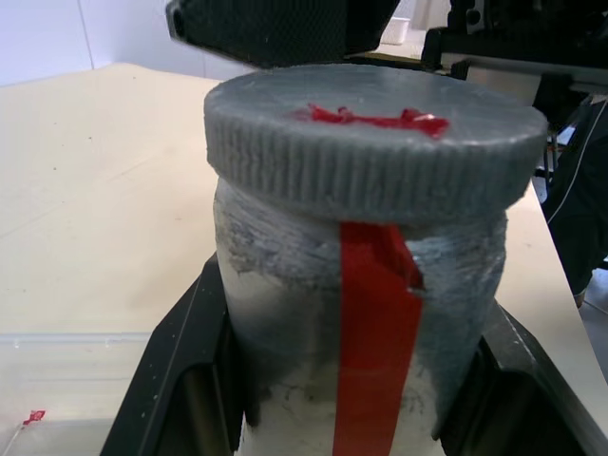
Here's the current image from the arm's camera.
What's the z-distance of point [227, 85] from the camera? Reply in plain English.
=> By my estimate, point [227, 85] is 63 mm from the camera.
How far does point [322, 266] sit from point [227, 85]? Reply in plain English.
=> The distance from point [227, 85] to point [322, 266] is 34 mm.
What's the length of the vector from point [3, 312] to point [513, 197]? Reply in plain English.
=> Point [3, 312] and point [513, 197] sit about 248 mm from each other.
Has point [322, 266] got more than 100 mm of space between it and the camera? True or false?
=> False
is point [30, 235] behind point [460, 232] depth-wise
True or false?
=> True
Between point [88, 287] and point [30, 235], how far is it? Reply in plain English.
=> From point [30, 235] to point [88, 287] it is 81 mm.
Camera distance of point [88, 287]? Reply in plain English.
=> From where the picture was taken, point [88, 287] is about 219 mm away.
